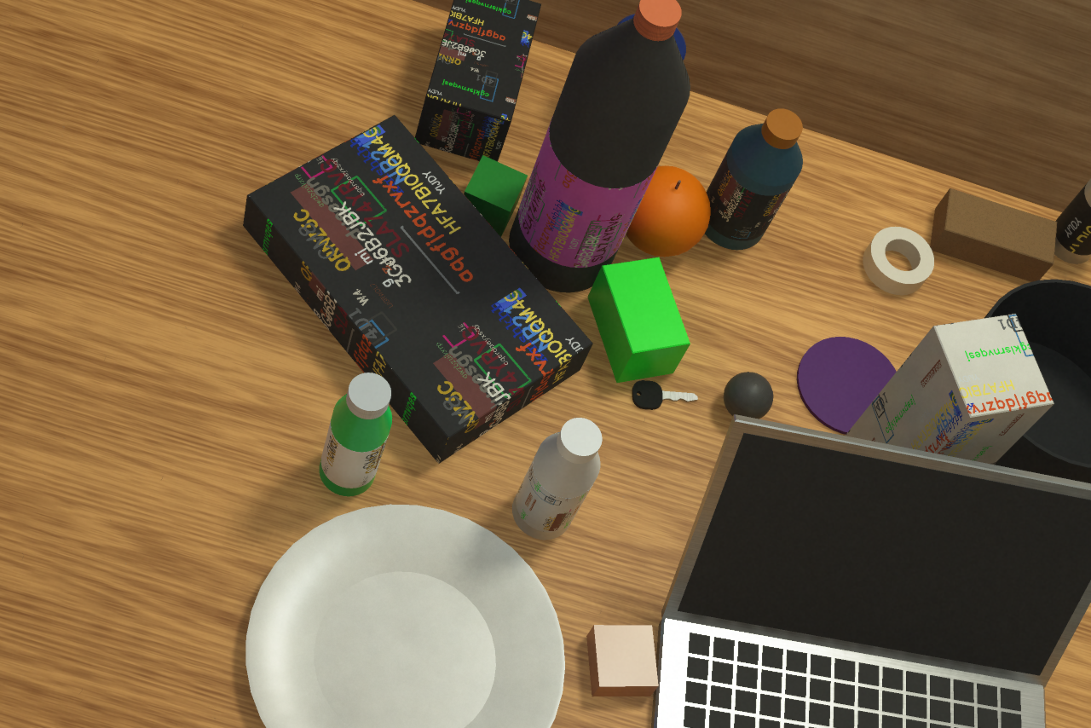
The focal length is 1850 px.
the box near (637, 320) / pixel (847, 423) distance (meters): 0.20
the box near (637, 320) depth estimate (meters): 1.46
estimated 3D distance, the bottle near (357, 436) to pixel (168, 554) (meters): 0.17
